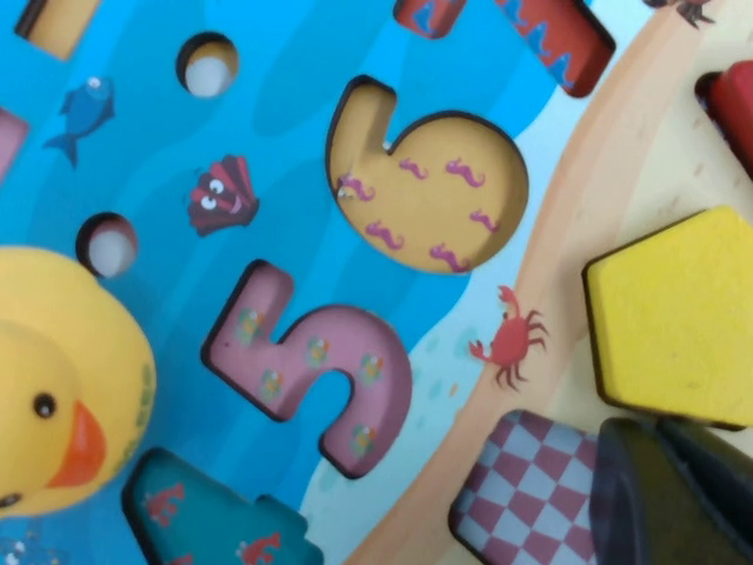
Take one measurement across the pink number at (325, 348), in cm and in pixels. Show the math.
Physical size ≈ 2.2 cm
Edge pixels: (272, 417), (357, 309)
Apparent size = √((357 - 272)² + (417 - 309)²) = 137 px
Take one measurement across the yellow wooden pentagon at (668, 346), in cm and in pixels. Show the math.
Physical size ≈ 2.7 cm
Edge pixels: (668, 227), (668, 412)
Apparent size = 412 - 227 = 185 px
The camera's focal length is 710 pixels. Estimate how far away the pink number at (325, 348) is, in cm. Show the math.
Distance from the camera = focal length · physical size / apparent size = 710 · 2.2 / 137 = 11.4 cm
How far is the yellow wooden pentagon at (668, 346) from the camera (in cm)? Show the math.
Distance from the camera = focal length · physical size / apparent size = 710 · 2.7 / 185 = 10.4 cm
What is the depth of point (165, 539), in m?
0.118
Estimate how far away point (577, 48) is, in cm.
11.3
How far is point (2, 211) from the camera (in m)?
0.123
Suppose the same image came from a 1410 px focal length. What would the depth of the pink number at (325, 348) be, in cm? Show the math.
Distance from the camera = focal length · physical size / apparent size = 1410 · 2.2 / 137 = 22.6 cm
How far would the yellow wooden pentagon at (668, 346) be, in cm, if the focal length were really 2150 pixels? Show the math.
Distance from the camera = focal length · physical size / apparent size = 2150 · 2.7 / 185 = 31.4 cm
